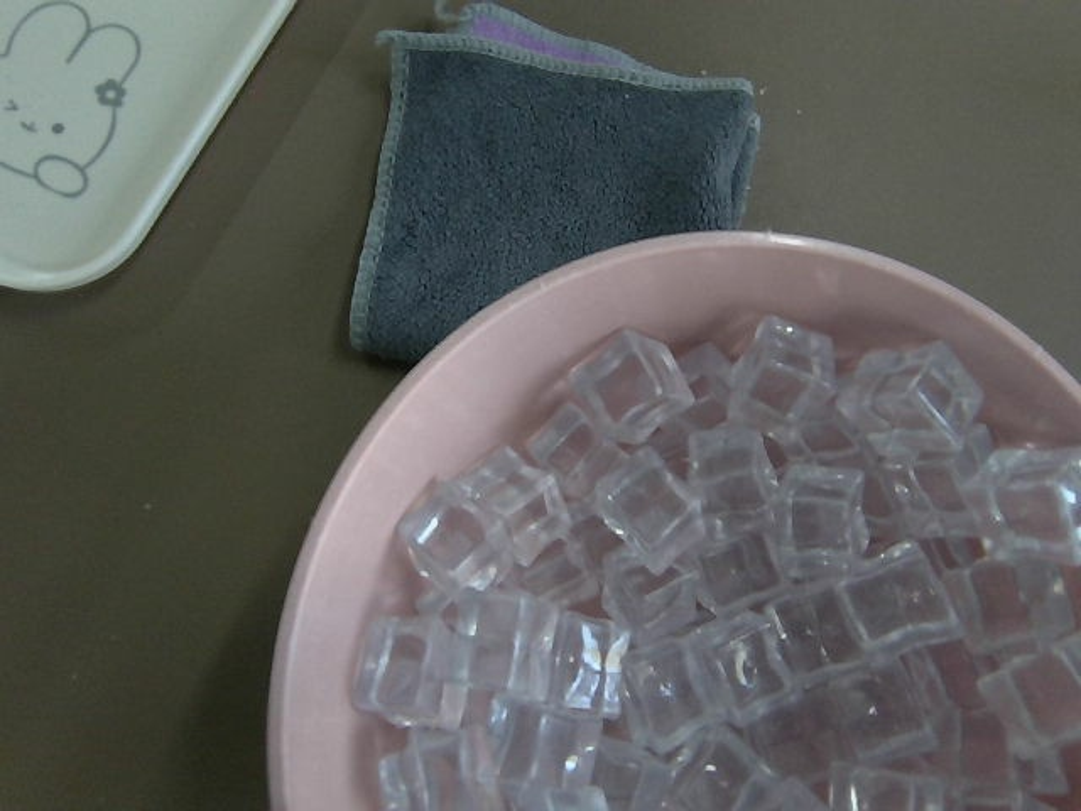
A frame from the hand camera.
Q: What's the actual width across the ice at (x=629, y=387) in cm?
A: 2.8
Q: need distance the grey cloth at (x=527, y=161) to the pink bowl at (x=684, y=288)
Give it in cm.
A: 10.3
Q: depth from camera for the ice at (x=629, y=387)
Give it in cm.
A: 20.4
